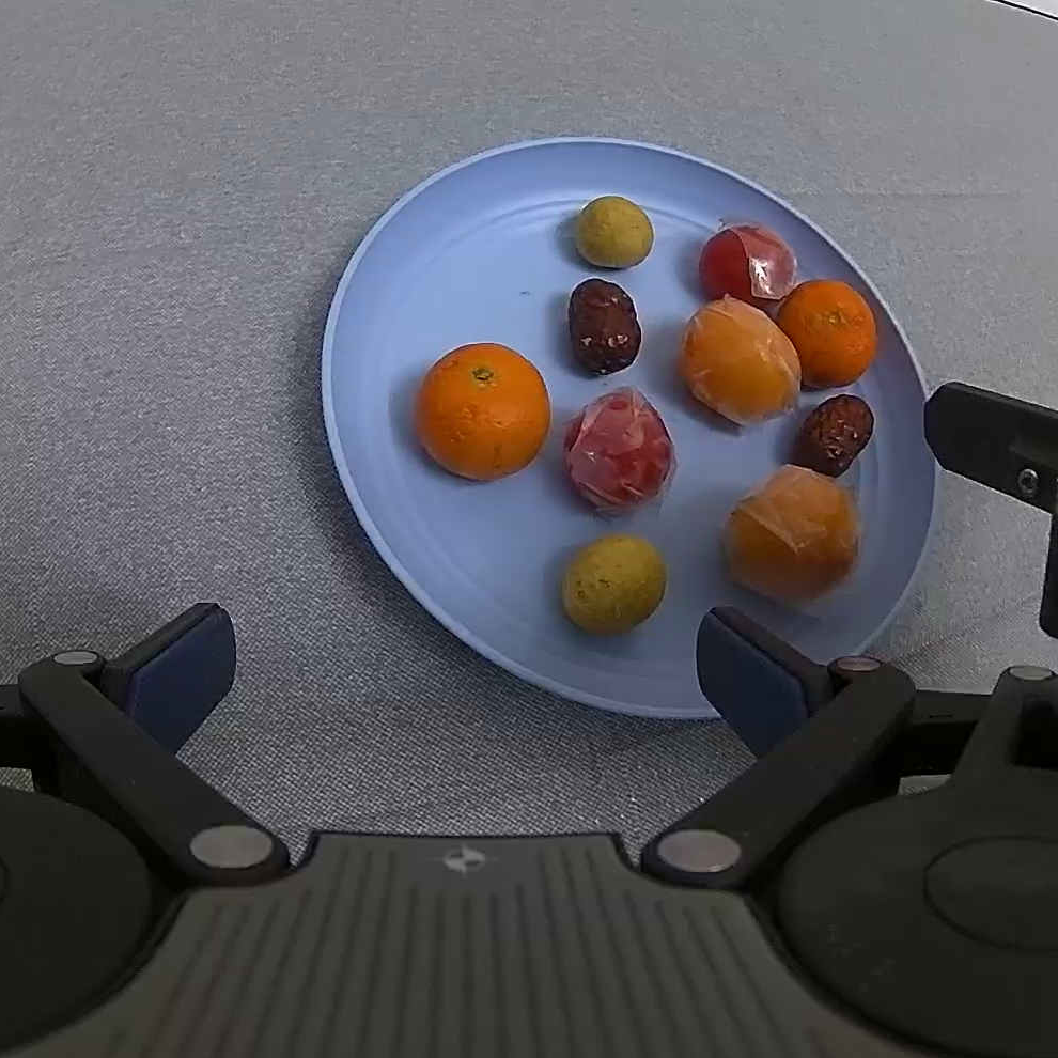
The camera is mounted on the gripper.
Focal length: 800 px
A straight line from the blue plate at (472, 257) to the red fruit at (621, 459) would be 9.3 cm long.
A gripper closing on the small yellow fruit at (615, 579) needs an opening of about 2.8 cm.
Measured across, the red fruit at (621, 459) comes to 3.0 cm.
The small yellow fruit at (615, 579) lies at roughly 20.4 cm from the camera.
